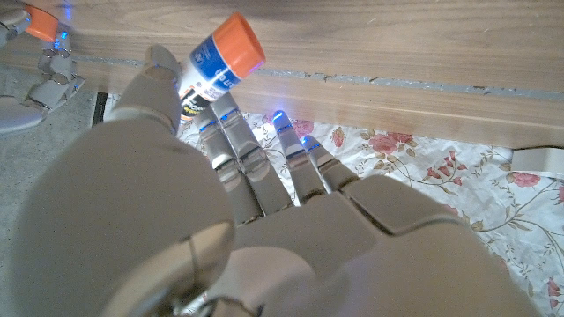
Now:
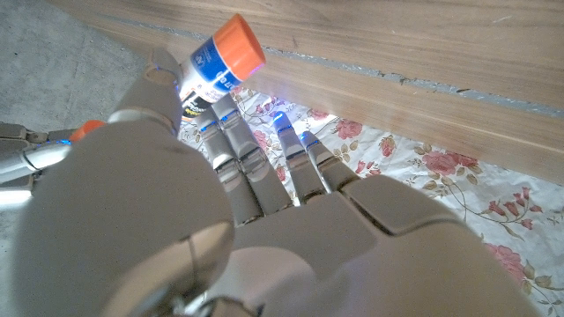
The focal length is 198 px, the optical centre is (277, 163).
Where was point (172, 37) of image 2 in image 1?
[107, 67]
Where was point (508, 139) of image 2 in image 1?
[423, 113]
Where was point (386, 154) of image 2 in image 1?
[338, 145]
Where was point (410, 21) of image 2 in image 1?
[309, 29]
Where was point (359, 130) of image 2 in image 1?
[311, 128]
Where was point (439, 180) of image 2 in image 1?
[385, 158]
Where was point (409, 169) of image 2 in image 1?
[359, 154]
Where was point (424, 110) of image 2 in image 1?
[354, 100]
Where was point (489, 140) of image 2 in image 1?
[411, 117]
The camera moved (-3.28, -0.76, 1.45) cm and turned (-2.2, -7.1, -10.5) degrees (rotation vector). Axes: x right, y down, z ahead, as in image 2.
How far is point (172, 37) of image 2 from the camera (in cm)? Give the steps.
Match in image 1: (107, 67)
Lens distortion: small, but non-square pixels can throw off triangulation
Depth: about 41.2 cm
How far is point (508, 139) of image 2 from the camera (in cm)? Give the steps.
Match in image 1: (423, 113)
Lens distortion: small
Corrected for the turn = (423, 113) rotated by (2.2, 7.1, 10.5) degrees = (475, 132)
Parallax in x = 475 - 508 = -33 px
Pixels from centre = 475 - 277 = 198 px
Depth = (focal length * move right - pixels from centre * move ahead) / parallax = (198 * (-3.28) - 198 * 1.45) / (-33) = (-649.44 - 287.1) / (-33) = -936.54 / (-33) = 28.4 cm
